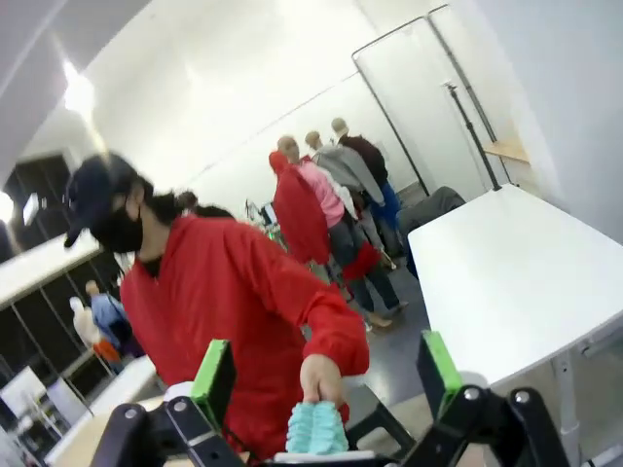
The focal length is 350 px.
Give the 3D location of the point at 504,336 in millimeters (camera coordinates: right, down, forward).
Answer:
(449, 219, 708)

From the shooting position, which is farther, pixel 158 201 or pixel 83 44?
pixel 83 44

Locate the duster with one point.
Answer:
(316,428)

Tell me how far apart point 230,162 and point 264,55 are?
1740 mm

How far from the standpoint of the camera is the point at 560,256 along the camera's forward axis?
81.6cm

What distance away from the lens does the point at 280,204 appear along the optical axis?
2.440m

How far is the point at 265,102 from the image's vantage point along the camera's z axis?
4909 millimetres

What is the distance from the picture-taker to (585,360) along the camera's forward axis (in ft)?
3.963

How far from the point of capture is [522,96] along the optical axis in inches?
43.49

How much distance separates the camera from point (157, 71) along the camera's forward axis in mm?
4762

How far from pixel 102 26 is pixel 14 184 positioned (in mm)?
4811

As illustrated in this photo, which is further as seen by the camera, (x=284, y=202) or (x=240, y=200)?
(x=240, y=200)

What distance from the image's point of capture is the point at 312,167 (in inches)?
100.47

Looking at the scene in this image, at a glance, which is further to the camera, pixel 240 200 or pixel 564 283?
pixel 240 200

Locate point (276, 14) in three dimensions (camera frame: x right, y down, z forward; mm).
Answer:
(-508, -3356, 4382)

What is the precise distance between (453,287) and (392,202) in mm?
2526

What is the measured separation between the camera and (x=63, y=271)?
5.430m

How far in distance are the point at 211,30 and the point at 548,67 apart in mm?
4972
